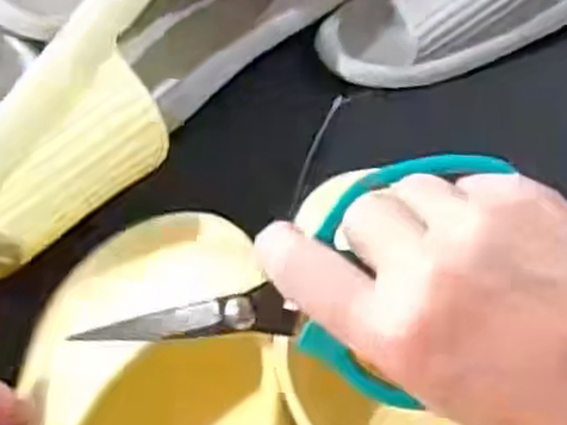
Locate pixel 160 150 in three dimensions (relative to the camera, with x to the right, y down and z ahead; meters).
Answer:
(-0.058, -0.030, 0.416)

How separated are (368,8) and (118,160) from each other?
25.8 cm

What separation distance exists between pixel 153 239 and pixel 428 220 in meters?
0.178

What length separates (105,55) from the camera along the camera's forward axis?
15.99 inches

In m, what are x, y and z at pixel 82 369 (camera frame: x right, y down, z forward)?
(-0.075, 0.058, 0.348)

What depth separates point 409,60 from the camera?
0.523 meters

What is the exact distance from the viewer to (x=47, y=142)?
381 mm

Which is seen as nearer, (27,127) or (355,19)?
(27,127)

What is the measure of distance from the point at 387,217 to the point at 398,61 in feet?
0.897

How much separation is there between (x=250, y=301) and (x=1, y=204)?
0.431 ft

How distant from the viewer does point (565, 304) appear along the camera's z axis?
242 mm

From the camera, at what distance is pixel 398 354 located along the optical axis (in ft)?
0.784

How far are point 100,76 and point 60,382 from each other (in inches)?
5.44

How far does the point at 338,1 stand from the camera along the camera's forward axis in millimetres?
569

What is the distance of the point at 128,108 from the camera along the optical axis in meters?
0.402

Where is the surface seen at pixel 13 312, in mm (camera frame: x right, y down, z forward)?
(-130, 47, 448)

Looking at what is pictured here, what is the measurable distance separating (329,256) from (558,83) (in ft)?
1.528

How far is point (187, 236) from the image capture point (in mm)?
414

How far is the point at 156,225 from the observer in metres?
0.416
